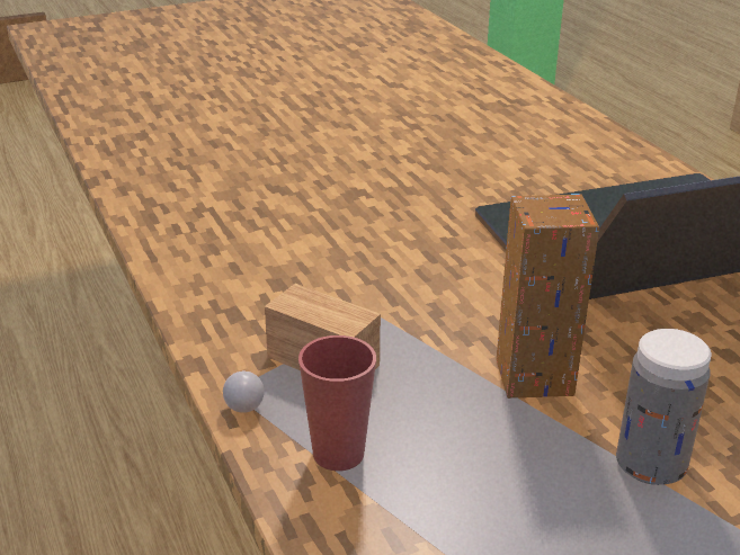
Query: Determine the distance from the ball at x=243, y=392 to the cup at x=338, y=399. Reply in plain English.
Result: The ball at x=243, y=392 and the cup at x=338, y=399 sit about 135 mm from each other.
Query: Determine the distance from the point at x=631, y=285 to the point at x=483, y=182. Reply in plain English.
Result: The point at x=631, y=285 and the point at x=483, y=182 sit about 321 mm from each other.
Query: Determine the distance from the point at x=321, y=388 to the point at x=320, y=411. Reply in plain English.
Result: The point at x=321, y=388 and the point at x=320, y=411 sit about 27 mm from each other.
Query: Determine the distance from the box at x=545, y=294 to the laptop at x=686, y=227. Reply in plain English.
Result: The box at x=545, y=294 and the laptop at x=686, y=227 sit about 211 mm from each other.
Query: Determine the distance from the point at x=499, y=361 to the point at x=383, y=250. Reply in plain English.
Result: The point at x=499, y=361 and the point at x=383, y=250 sit about 270 mm from each other.
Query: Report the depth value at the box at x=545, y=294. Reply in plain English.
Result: The box at x=545, y=294 appears at a camera distance of 941 mm.
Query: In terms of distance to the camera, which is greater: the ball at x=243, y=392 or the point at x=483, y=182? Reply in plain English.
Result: Between the point at x=483, y=182 and the ball at x=243, y=392, the one that lies farther from the camera is the point at x=483, y=182.
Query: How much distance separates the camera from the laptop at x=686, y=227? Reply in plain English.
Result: Along the camera's viewing axis, the laptop at x=686, y=227 is 1055 mm out.
